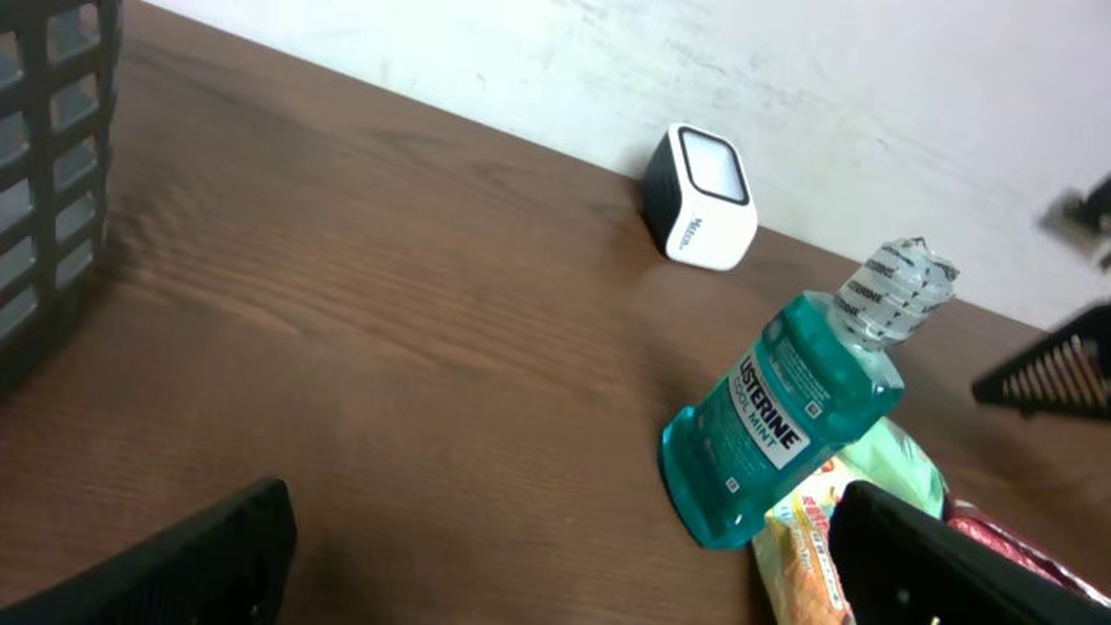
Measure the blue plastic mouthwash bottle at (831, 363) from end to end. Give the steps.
Actual size ≈ 17.7 cm
Opposite edges: (676, 508), (942, 261)
Size in the image = √((942 - 676)² + (508 - 261)²) = 363 px
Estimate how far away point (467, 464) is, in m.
0.281
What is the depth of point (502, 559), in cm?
25.1
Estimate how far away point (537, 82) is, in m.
0.561
